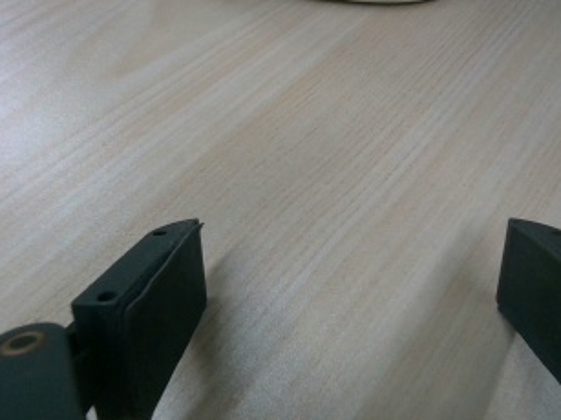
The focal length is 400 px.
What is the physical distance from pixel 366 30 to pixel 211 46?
0.062 m

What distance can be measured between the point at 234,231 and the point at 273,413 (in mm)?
49

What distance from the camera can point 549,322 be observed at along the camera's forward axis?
7.1 cm

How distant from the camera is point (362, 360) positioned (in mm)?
96

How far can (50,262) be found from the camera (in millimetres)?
117

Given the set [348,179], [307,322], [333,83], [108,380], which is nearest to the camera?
[108,380]

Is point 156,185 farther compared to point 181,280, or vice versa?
point 156,185

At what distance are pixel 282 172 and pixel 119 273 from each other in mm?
65

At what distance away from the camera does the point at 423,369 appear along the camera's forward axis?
0.308ft

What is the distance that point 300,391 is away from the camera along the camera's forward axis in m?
0.094

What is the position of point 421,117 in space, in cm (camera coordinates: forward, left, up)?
(13.2, -4.9, 3.2)

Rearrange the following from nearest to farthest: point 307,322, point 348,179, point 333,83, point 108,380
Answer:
point 108,380 → point 307,322 → point 348,179 → point 333,83

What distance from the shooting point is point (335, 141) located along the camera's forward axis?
130 mm

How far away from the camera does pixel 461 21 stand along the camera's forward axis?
0.512 feet

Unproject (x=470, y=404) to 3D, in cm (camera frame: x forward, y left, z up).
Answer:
(8.9, -4.5, -4.6)

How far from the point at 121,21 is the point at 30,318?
122mm

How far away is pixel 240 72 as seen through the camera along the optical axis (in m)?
0.150

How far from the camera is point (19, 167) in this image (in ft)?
0.445

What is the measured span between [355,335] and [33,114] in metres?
0.132

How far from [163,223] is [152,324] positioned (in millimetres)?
54

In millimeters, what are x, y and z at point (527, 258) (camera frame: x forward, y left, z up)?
(76, -51, -10)

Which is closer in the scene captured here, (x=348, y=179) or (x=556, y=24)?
(x=348, y=179)

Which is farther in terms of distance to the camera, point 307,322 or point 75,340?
point 307,322
